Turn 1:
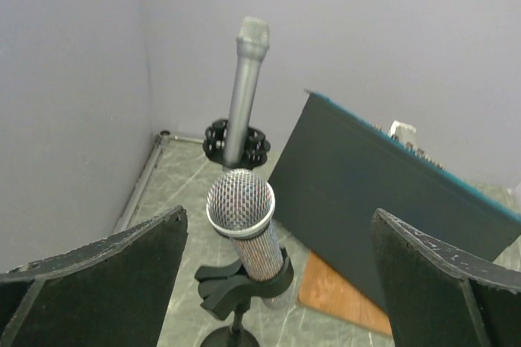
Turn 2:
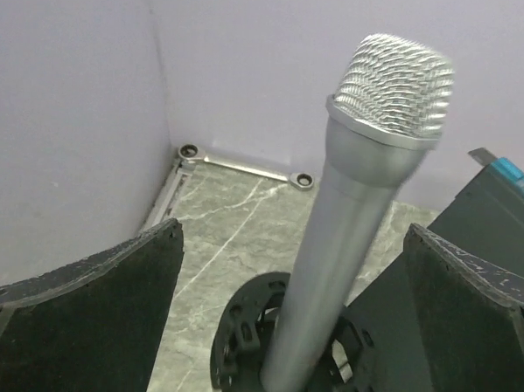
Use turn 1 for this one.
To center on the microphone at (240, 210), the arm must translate left.
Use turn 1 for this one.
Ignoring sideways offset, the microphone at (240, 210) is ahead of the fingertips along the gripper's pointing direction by 4 centimeters.
